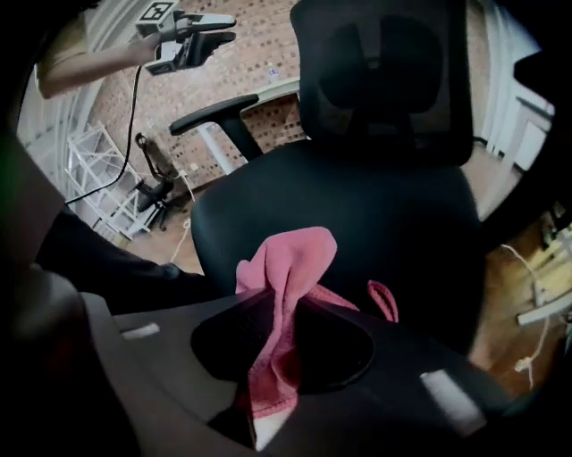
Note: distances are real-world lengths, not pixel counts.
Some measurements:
How much is the distance from the spot at (x=310, y=107) to the spot at (x=348, y=112)? -> 0.12 meters
Quick one: the spot at (x=187, y=196) or the spot at (x=318, y=103), which is farther out from the camera? -> The spot at (x=187, y=196)
What's the depth of the spot at (x=243, y=151) in this frame? -> 0.36 meters
From where this photo was taken, how far away is the spot at (x=348, y=112)? -> 0.27 meters
In the actual world, the spot at (x=187, y=196) is how far from the spot at (x=200, y=189)? -> 0.24 meters
The spot at (x=200, y=189) is how far from the camera? -> 1.74 meters
